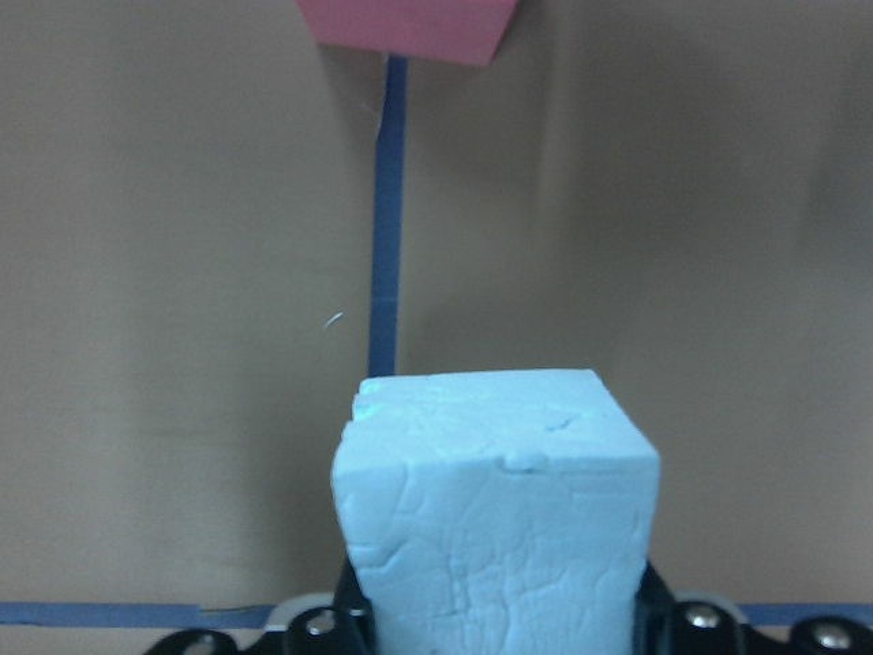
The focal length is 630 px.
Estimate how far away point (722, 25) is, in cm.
21.7
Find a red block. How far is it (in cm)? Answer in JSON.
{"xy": [411, 23], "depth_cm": 19.4}
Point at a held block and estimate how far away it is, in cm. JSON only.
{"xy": [499, 524], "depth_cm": 11.7}
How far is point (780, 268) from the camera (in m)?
0.23
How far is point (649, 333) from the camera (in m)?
0.23
